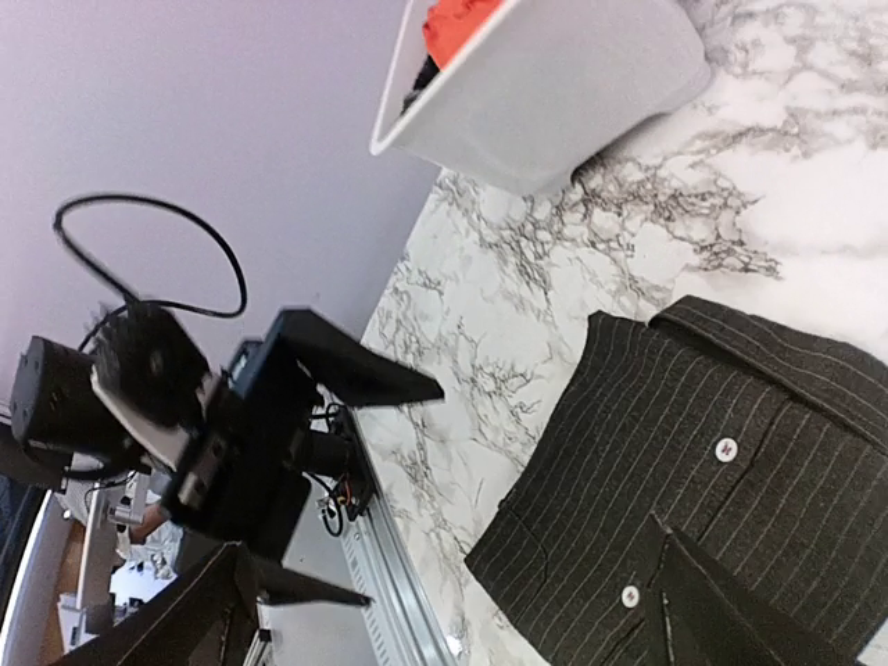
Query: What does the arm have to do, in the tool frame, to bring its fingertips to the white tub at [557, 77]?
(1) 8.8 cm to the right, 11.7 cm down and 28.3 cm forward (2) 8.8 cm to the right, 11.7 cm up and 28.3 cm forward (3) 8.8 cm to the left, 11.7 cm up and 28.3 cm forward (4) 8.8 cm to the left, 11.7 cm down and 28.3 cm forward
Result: (2)
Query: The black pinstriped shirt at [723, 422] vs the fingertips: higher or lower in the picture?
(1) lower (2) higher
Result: (2)
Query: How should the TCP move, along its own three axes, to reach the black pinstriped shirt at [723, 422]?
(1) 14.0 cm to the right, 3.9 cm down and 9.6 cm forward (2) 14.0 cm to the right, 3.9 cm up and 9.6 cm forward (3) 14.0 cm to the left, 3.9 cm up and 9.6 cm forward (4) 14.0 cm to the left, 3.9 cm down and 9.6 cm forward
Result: (1)
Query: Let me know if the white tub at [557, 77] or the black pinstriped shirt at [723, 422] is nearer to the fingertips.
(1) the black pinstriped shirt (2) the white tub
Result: (1)
